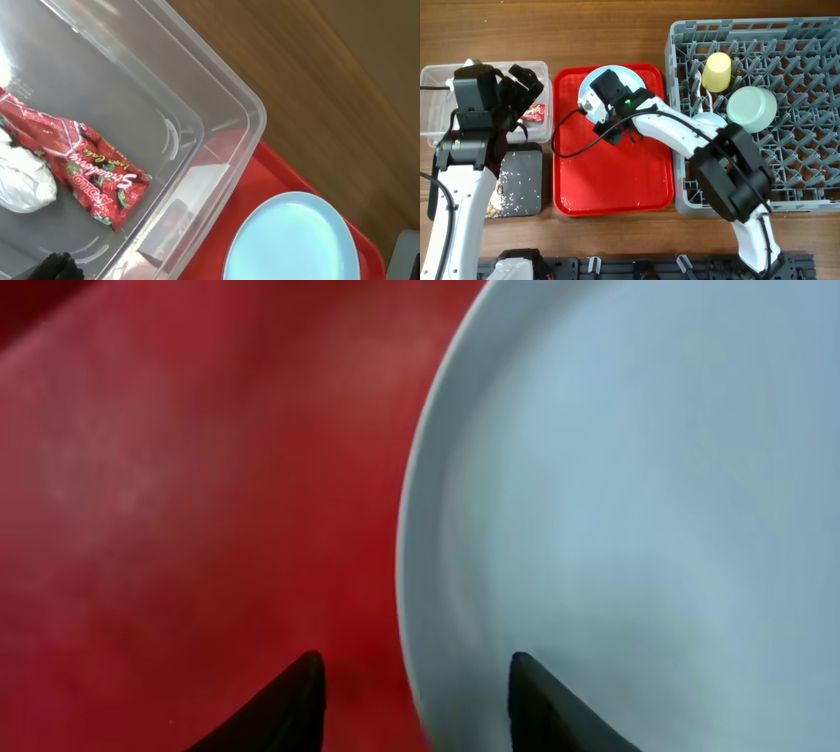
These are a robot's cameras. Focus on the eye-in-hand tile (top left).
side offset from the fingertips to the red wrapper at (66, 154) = 13.7 cm to the left
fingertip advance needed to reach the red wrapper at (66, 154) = 16.2 cm
